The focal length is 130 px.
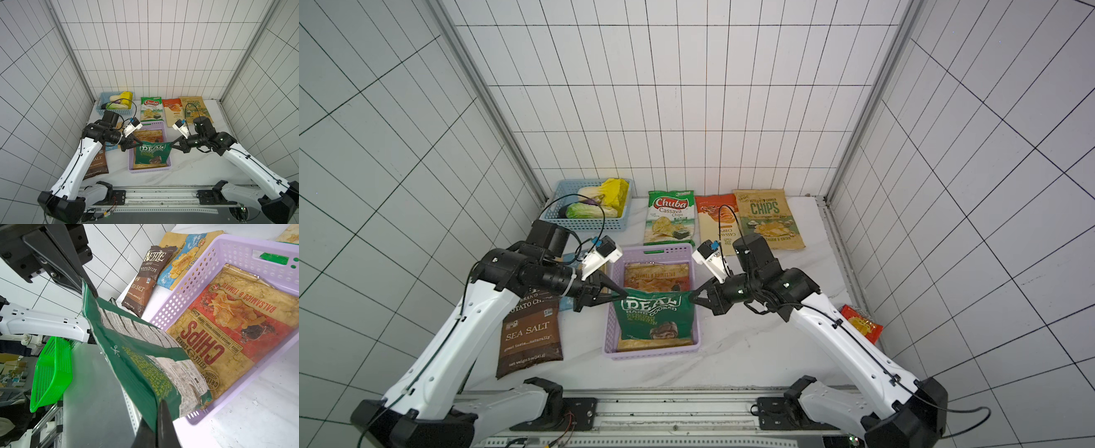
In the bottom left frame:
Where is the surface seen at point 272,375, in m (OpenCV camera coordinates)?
(0.235, 0.070, 0.227)

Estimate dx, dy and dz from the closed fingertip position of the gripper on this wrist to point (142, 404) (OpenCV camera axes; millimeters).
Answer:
(-9, -15, -26)

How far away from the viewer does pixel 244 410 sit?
0.775 feet

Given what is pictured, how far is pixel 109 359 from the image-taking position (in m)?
0.08

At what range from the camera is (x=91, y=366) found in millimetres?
618

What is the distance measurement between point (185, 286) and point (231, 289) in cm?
11.5

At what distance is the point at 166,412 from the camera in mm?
77

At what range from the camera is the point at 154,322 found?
368 millimetres

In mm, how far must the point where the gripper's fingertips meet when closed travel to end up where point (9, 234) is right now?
213

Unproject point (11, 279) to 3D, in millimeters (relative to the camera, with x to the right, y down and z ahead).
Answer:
(-525, -202, 505)

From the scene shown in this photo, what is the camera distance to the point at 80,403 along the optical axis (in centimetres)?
57.9

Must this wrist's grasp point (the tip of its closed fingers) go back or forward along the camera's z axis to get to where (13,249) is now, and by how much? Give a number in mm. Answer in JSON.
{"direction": "forward", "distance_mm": 48}

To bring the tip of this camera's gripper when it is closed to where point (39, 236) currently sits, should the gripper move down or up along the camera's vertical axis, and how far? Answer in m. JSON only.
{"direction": "up", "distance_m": 0.149}

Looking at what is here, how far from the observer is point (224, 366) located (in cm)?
27.4

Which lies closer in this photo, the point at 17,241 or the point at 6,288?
the point at 17,241

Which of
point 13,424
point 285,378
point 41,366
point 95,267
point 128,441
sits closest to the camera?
point 285,378

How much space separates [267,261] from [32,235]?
388mm

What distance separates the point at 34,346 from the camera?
114.3 centimetres

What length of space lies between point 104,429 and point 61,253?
1.612 ft

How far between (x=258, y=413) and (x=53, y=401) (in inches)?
33.30

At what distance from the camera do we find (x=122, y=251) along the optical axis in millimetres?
594

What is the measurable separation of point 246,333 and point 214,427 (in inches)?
7.89

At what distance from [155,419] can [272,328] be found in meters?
0.30

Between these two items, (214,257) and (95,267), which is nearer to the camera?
(214,257)

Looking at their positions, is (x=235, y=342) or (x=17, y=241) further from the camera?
(x=235, y=342)

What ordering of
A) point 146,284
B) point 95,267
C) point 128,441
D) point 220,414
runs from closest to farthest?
point 220,414
point 128,441
point 146,284
point 95,267

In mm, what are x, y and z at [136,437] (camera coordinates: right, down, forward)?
(-6, 46, 62)
